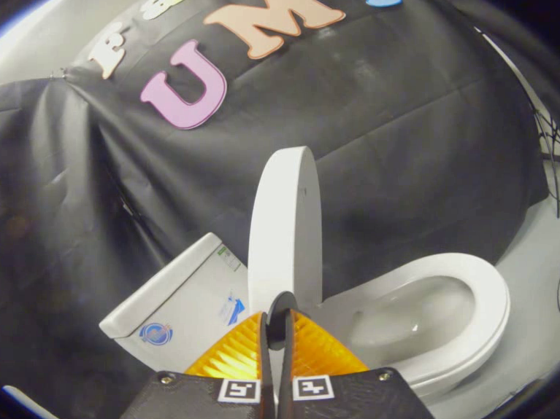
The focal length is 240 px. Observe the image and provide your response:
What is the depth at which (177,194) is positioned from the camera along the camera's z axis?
79.2cm

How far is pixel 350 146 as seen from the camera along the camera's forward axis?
0.633m

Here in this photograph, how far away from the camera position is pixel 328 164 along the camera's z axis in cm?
66.7

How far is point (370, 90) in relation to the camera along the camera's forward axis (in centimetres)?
56.0

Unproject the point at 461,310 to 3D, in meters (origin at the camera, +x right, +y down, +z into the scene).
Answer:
(0.316, 0.193, 0.287)

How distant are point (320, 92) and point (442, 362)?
29.66 inches

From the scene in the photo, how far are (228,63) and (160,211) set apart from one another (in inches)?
23.40

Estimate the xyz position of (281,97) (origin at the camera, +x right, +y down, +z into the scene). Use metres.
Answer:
(0.005, -0.378, 0.629)

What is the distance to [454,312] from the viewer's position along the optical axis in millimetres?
301

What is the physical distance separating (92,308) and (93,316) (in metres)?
0.027

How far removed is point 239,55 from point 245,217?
615mm

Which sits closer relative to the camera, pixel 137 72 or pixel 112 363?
pixel 112 363

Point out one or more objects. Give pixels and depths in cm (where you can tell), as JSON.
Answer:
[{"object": "raised lid", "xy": [285, 229]}, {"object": "tank", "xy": [182, 302], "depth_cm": 33.9}]

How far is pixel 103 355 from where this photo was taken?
396 mm

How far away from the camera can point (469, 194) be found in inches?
22.51

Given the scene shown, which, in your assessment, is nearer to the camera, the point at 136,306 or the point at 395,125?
the point at 136,306

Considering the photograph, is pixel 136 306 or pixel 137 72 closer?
pixel 136 306

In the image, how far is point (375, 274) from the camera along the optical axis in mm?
753
